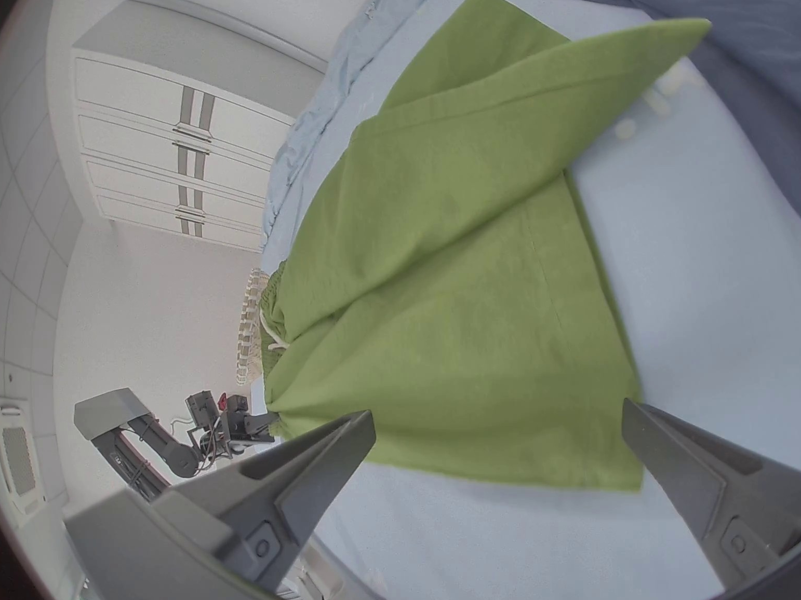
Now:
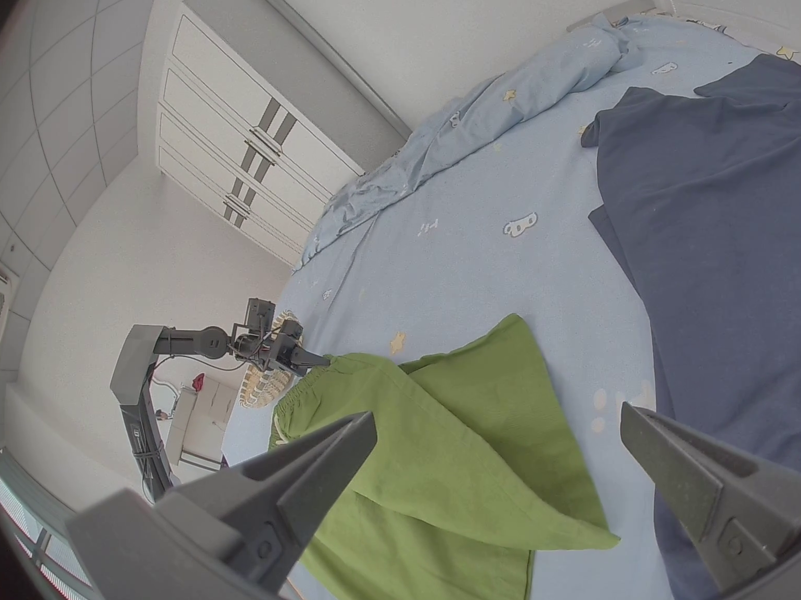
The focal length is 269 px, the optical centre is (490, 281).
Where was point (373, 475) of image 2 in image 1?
[338, 362]
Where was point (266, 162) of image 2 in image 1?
[201, 154]
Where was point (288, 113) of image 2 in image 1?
[204, 94]
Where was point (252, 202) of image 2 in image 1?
[203, 203]
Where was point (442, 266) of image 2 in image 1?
hidden
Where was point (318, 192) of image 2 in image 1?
[261, 163]
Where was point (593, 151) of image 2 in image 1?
out of view
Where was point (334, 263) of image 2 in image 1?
[289, 208]
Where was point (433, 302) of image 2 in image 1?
hidden
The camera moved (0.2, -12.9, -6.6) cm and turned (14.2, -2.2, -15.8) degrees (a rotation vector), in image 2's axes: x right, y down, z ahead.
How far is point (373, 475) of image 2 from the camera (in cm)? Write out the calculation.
Match in image 1: (338, 362)
Lens distortion: too large to triangulate
Depth ≈ 22.1 cm
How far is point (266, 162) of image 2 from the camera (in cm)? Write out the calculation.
Match in image 1: (201, 154)
Lens distortion: too large to triangulate
Depth ≈ 124.8 cm
